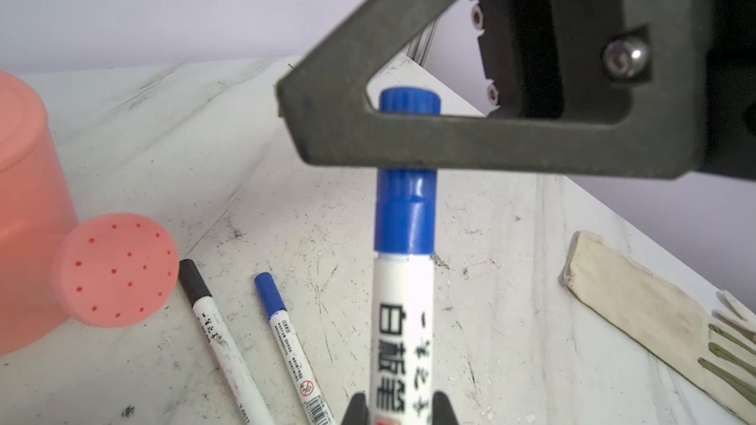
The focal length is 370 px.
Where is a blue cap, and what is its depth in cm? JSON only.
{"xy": [270, 298], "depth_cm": 26.9}
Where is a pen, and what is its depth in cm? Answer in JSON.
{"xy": [252, 407], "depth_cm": 21.7}
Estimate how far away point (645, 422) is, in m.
0.318
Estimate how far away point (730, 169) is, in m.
0.070
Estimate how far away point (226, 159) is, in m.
0.367
